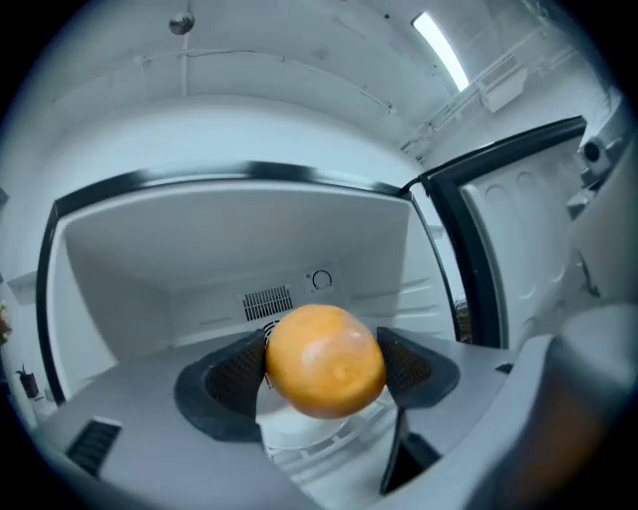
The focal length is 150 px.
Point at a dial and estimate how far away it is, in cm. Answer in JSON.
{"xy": [319, 280], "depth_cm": 32.6}
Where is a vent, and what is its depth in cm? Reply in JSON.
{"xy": [267, 302], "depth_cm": 26.5}
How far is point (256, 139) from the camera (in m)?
0.849
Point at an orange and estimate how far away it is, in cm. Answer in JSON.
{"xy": [326, 354], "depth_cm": 6.2}
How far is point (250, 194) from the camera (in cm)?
9.5
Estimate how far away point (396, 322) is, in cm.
23.4
